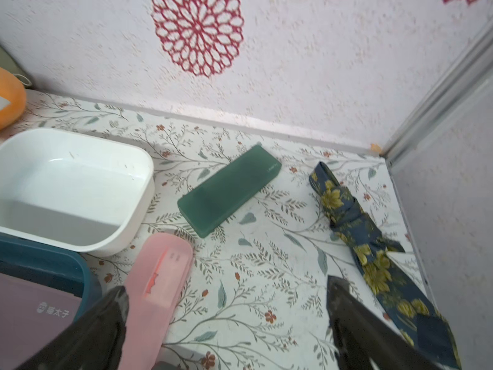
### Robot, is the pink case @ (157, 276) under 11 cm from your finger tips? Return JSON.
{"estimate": false}

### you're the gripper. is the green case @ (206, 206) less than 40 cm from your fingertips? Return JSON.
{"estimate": true}

